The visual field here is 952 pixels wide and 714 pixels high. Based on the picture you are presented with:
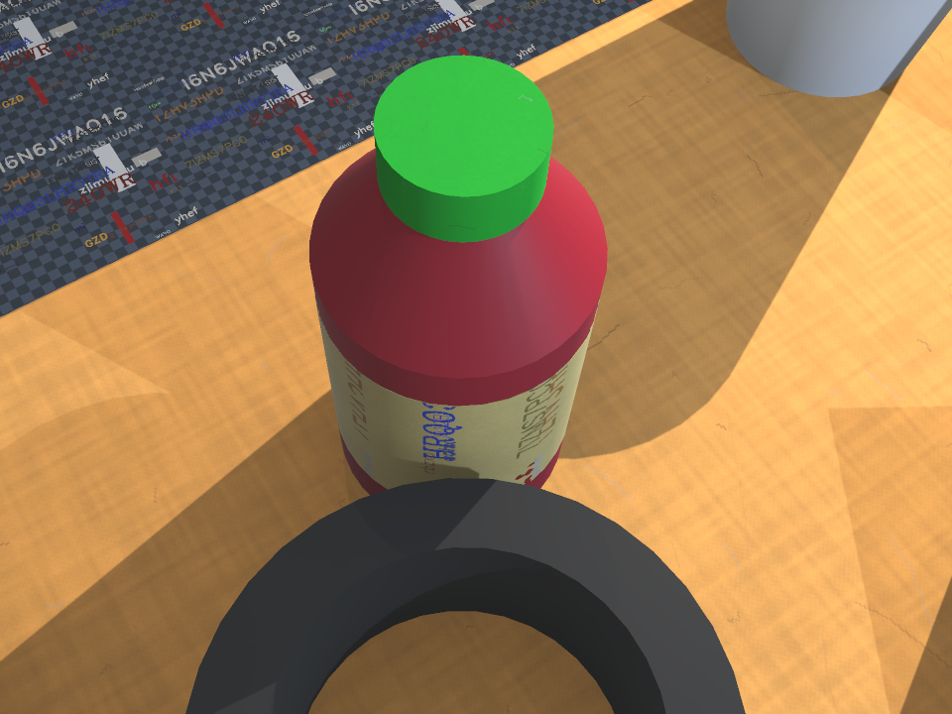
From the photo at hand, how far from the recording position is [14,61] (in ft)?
4.553

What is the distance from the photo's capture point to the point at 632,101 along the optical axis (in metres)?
0.343

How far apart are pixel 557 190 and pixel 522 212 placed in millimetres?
18

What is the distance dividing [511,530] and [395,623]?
2.09 inches

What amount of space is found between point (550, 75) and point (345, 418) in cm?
15.0

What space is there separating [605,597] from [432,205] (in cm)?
8.8

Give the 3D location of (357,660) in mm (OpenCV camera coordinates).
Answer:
(-28, 71, 260)

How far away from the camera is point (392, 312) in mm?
200

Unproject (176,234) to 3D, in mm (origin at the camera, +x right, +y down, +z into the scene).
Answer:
(-85, -35, 314)

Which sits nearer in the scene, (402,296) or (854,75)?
(402,296)

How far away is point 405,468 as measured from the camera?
247 millimetres

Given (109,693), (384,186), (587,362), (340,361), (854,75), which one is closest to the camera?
(384,186)

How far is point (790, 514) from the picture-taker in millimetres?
281

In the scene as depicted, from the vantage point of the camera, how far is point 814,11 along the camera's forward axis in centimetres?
31.5

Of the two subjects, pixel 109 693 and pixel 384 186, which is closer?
pixel 384 186

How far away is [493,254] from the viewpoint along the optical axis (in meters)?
0.193

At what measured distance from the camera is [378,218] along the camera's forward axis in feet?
0.645
